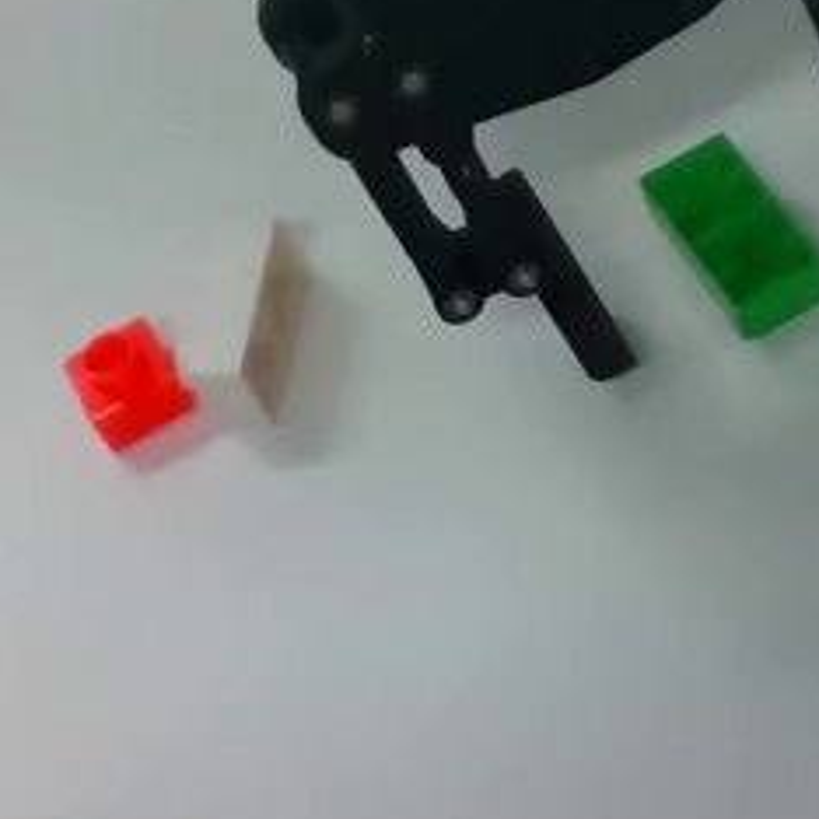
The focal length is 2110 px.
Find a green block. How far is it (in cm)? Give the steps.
Pixel: (733, 232)
Opposite edges: (680, 155), (802, 318)
Apparent size = sqrt((802 - 680)^2 + (318 - 155)^2) = 204 px
True size ≈ 3.2 cm
Depth = focal length * true size / apparent size = 2110 * 3.2 / 204 = 33.1 cm
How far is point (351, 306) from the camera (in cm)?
34.7
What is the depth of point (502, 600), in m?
0.306
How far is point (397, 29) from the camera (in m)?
0.252
